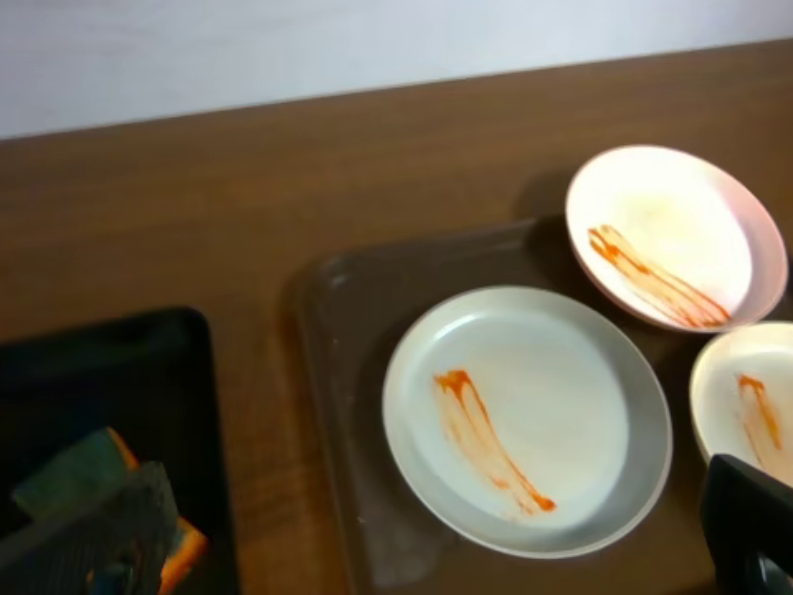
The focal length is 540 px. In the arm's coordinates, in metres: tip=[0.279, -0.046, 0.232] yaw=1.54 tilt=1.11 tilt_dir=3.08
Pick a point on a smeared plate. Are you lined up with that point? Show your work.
Smeared plate: at (562, 377)
Spot straight below the gripper: below the image
Error right in the image ≈ 0.104 m
Error up in the image ≈ 0.160 m
Image right, in the arm's axes = (cos(yaw), sin(yaw)) = (cos(1.54), sin(1.54)) = (0.031, 1.000)
Image up, in the arm's axes = (-sin(yaw), cos(yaw)) = (-1.000, 0.031)
Move = error right × image right + error up × image up = 0.104 × (0.031, 1.000) + 0.160 × (-1.000, 0.031) = (-0.157, 0.109) m
Goal = tip + move = (0.279, -0.046) + (-0.157, 0.109) = (0.122, 0.063) m
Distance to move = √((-0.157)² + 0.109²) = 0.191 m
Lined up (within 0.02 m)? 0.191 ≥ 0.02, so no
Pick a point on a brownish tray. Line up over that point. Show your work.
Brownish tray: at (364, 296)
Spot straight below the gripper: below the image
Error right in the image ≈ -0.045 m
Error up in the image ≈ 0.225 m
Image right, in the arm's axes = (cos(yaw), sin(yaw)) = (cos(1.54), sin(1.54)) = (0.031, 1.000)
Image up, in the arm's axes = (-sin(yaw), cos(yaw)) = (-1.000, 0.031)
Move = error right × image right + error up × image up = -0.045 × (0.031, 1.000) + 0.225 × (-1.000, 0.031) = (-0.226, -0.038) m
Goal = tip + move = (0.279, -0.046) + (-0.226, -0.038) = (0.053, -0.084) m
Distance to move = √((-0.226)² + (-0.038)²) = 0.229 m
Already lined up (within 0.02 m)? 0.229 ≥ 0.02, so no
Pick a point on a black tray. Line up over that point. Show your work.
Black tray: at (12, 399)
Spot straight below the gripper: below the image
Error right in the image ≈ -0.265 m
Error up in the image ≈ 0.126 m
Image right, in the arm's axes = (cos(yaw), sin(yaw)) = (cos(1.54), sin(1.54)) = (0.031, 1.000)
Image up, in the arm's axes = (-sin(yaw), cos(yaw)) = (-1.000, 0.031)
Move = error right × image right + error up × image up = -0.265 × (0.031, 1.000) + 0.126 × (-1.000, 0.031) = (-0.134, -0.261) m
Goal = tip + move = (0.279, -0.046) + (-0.134, -0.261) = (0.145, -0.307) m
Distance to move = √((-0.134)² + (-0.261)²) = 0.293 m
Already lined up (within 0.02 m)? 0.293 ≥ 0.02, so no
